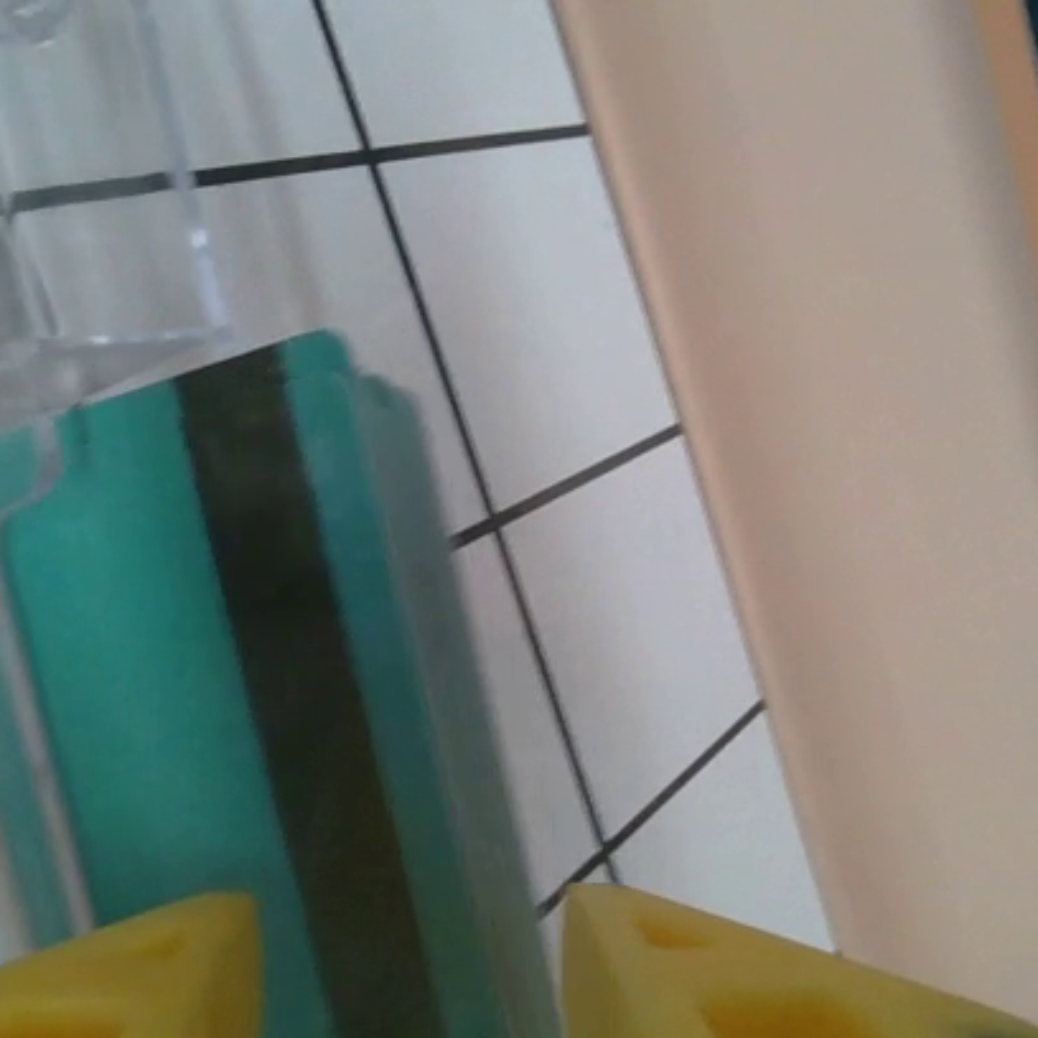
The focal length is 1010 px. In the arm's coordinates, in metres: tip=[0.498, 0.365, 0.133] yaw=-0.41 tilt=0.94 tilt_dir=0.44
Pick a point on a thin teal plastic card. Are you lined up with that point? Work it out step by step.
Thin teal plastic card: at (123, 787)
Spot straight below the gripper: (404, 940)
Gap right in the image: about -0.018 m
Gap up in the image: about 0.014 m
Image right, in the arm's axes = (cos(yaw), sin(yaw)) = (cos(-0.41), sin(-0.41)) = (0.917, -0.399)
Image up, in the arm's axes = (-sin(yaw), cos(yaw)) = (0.399, 0.917)
Move = gap right * image right + gap up * image up = -0.018 * (0.917, -0.399) + 0.014 * (0.399, 0.917) = (-0.011, 0.020) m
Goal = tip + move = (0.498, 0.365) + (-0.011, 0.020) = (0.487, 0.385) m
Distance to move = sqrt((-0.011)^2 + 0.020^2) = 0.023 m
Lined up (within 0.02 m)? 0.023 >= 0.02, so no
